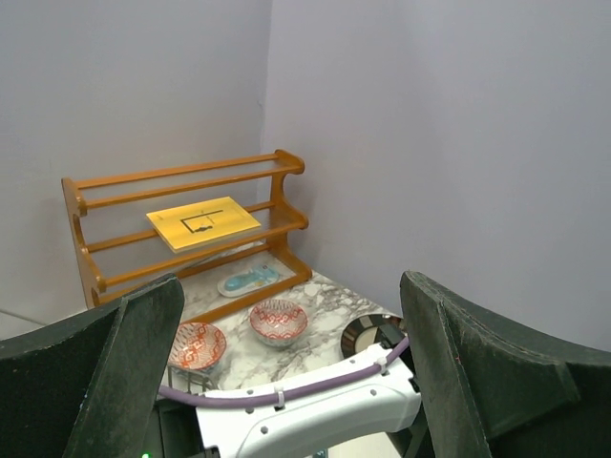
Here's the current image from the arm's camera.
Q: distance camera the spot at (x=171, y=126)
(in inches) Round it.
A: Depth: 32 in.
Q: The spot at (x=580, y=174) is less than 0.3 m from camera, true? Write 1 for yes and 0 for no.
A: 0
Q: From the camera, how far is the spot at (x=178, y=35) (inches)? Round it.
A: 29 in from the camera.
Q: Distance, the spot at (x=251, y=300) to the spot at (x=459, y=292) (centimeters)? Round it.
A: They're about 48 cm apart.
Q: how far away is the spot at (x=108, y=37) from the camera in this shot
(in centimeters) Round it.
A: Looks like 65 cm.
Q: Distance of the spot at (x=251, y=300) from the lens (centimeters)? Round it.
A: The depth is 88 cm.
